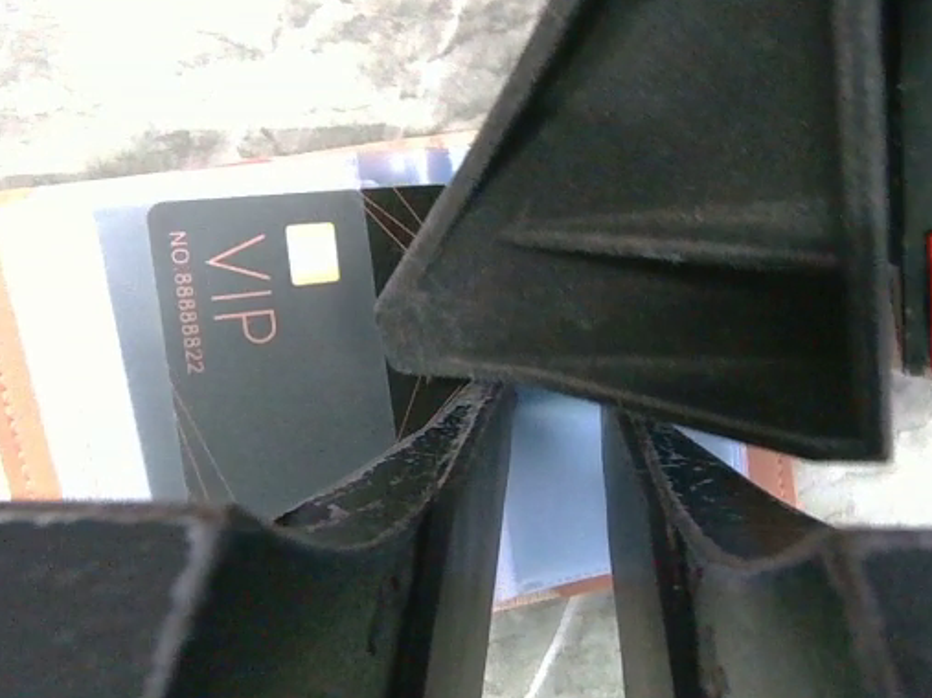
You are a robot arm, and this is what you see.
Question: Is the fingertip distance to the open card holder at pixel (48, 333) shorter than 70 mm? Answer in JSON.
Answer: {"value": false}

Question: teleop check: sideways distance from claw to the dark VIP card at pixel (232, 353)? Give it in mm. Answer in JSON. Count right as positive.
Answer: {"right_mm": -68}

